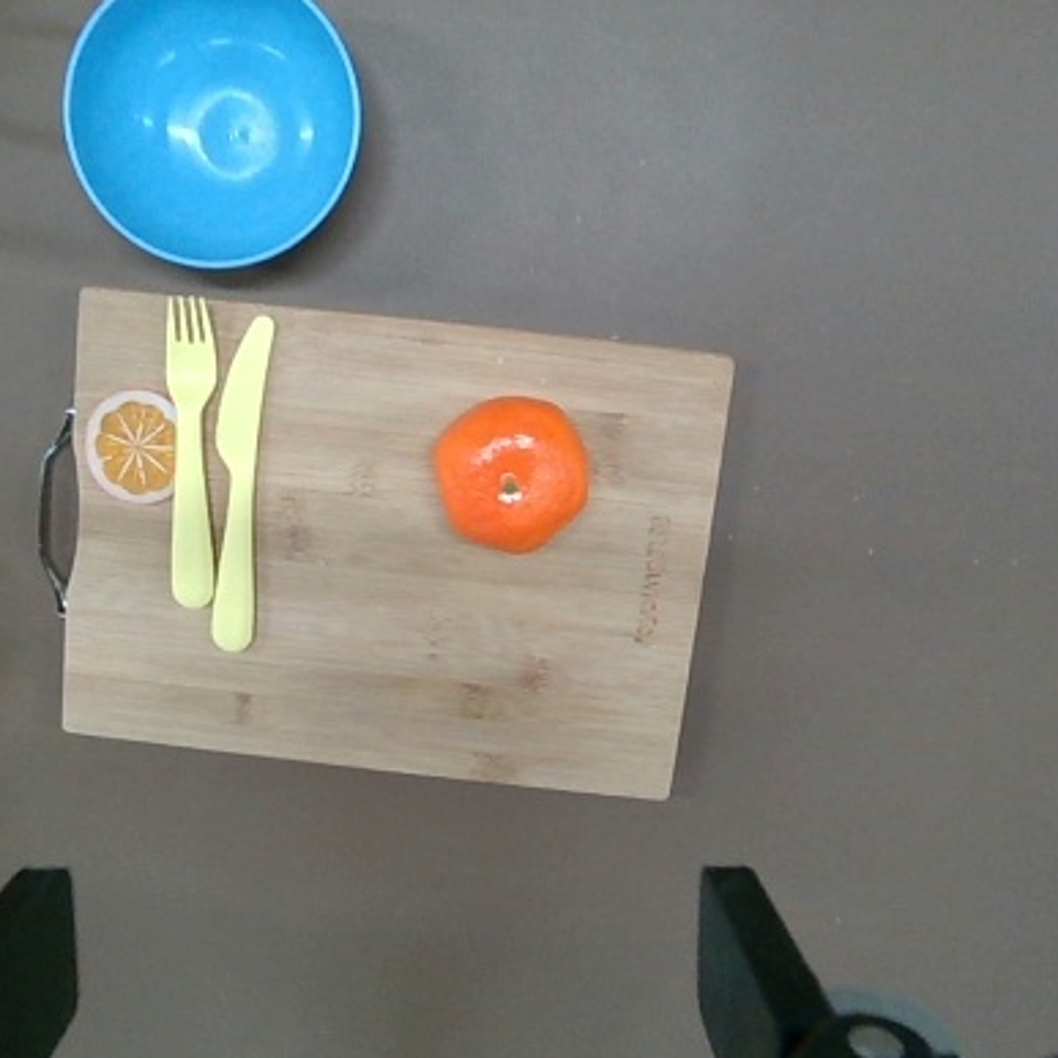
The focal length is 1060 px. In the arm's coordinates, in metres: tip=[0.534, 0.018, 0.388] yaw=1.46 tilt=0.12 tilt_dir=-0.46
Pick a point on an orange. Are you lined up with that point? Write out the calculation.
Orange: pixel (512, 463)
Spot straight below the gripper: (464, 483)
Offset right in the image ≈ 0.022 m
Offset up in the image ≈ 0.010 m
Image right, in the arm's axes = (cos(yaw), sin(yaw)) = (cos(1.46), sin(1.46)) = (0.111, 0.994)
Image up, in the arm's axes = (-sin(yaw), cos(yaw)) = (-0.994, 0.111)
Move = offset right * image right + offset up * image up = 0.022 * (0.111, 0.994) + 0.010 * (-0.994, 0.111) = (-0.007, 0.023) m
New position = tip + move = (0.534, 0.018) + (-0.007, 0.023) = (0.527, 0.041) m
Length of the move = sqrt((-0.007)^2 + 0.023^2) = 0.024 m
Lined up (within 0.02 m)? 0.024 >= 0.02, so no
